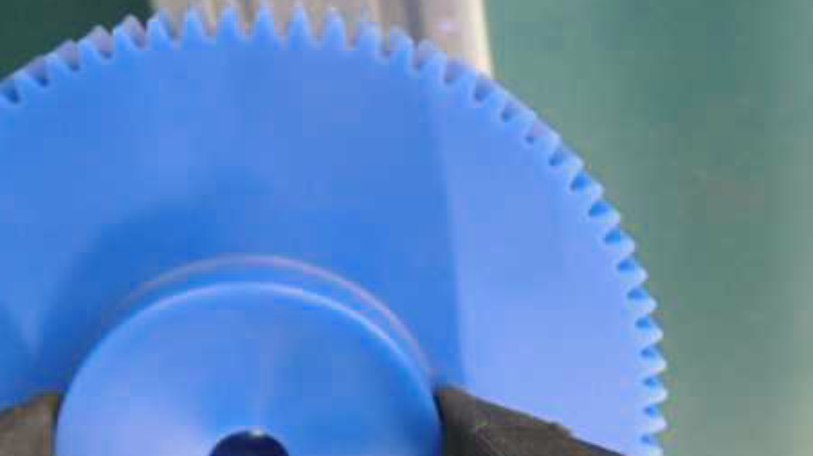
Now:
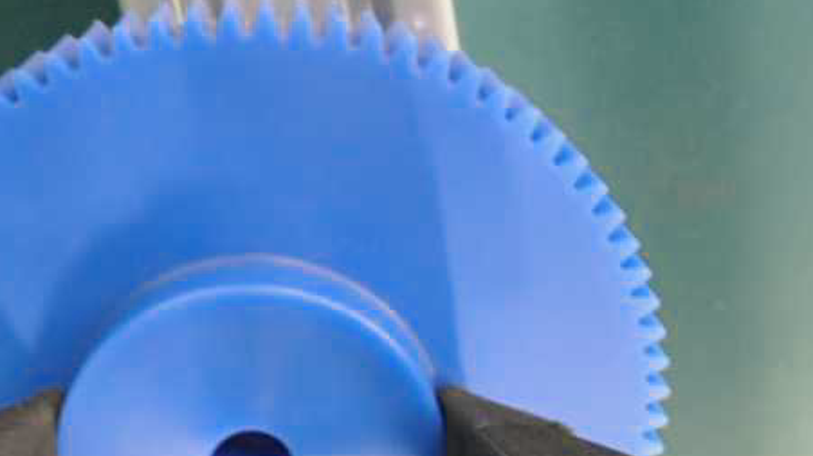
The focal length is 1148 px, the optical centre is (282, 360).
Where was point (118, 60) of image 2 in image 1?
moved
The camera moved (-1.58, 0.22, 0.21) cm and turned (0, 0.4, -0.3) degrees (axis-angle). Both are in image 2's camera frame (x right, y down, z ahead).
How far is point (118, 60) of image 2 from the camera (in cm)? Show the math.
Match in image 1: it moved, so can't triangulate
Depth by eye ≈ 15.1 cm
